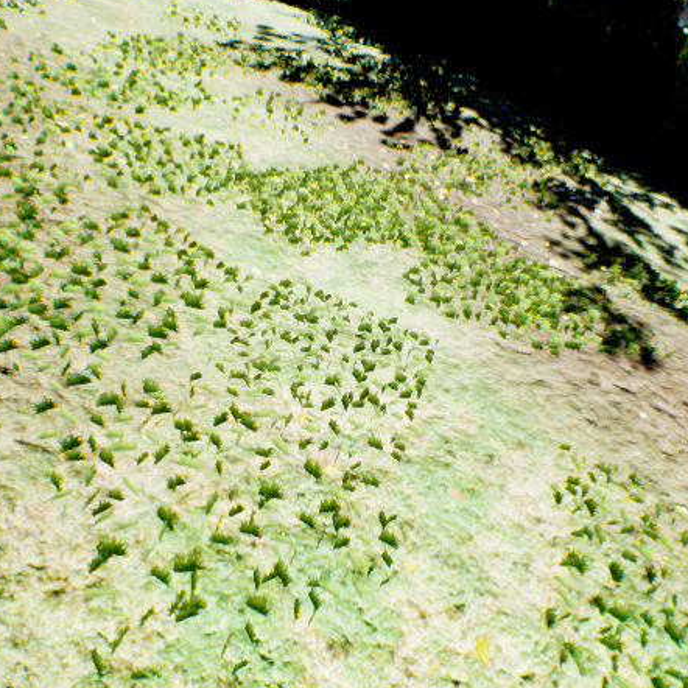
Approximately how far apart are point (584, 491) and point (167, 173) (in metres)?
4.26

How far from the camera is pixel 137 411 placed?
2.64 meters

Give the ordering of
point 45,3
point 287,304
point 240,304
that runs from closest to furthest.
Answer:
point 240,304
point 287,304
point 45,3

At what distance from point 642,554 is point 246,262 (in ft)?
11.1

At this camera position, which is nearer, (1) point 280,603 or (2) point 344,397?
(1) point 280,603

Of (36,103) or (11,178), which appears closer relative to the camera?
(11,178)

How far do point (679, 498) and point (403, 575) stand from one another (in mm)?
2145

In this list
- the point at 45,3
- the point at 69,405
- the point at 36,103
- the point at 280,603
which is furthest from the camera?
the point at 45,3

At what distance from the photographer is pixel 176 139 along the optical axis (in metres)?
5.25

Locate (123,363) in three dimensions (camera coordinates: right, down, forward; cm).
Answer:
(-126, 11, 288)

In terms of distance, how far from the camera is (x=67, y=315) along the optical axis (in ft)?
10.1

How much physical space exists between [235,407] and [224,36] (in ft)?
31.5

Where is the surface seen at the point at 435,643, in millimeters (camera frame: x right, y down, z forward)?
(402, 1317, 2156)

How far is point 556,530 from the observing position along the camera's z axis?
2.81m

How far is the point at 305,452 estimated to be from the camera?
2746 mm

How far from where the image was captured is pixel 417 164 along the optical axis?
21.4 feet

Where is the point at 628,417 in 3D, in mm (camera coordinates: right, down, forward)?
(2144, 560, 3709)

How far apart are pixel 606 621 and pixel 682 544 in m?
0.92

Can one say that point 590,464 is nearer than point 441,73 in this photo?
Yes

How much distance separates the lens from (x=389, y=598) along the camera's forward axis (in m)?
2.24

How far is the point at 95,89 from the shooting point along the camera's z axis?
5.84 metres

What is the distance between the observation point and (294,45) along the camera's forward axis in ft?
34.7

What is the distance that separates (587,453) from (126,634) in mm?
2892
